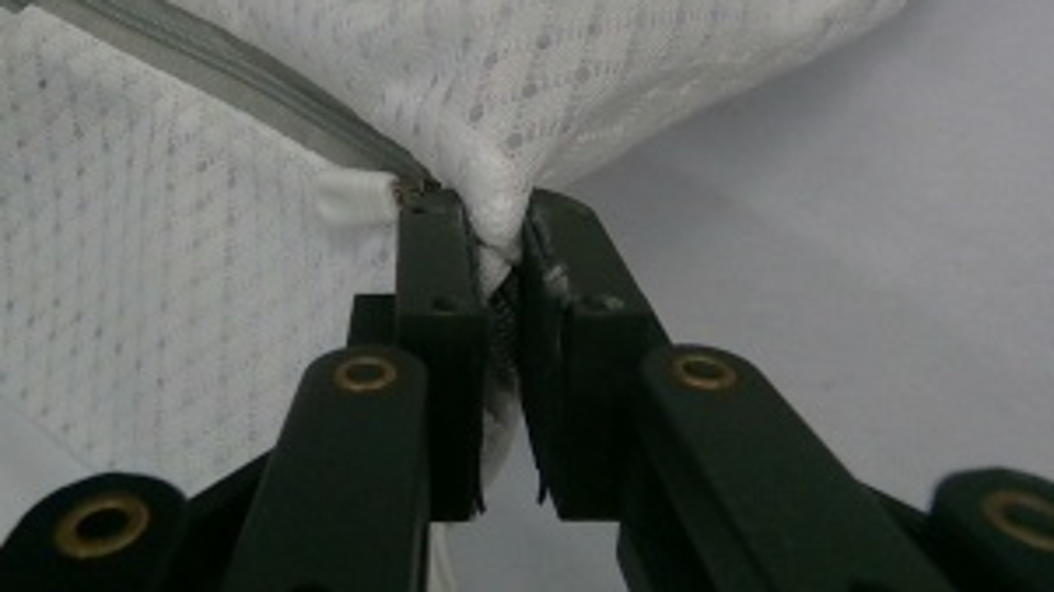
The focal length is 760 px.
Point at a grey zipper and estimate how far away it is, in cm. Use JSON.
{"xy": [173, 40], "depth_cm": 15.0}
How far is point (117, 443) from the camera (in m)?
0.157
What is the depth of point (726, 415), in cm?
6.5
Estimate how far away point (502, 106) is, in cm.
10.2
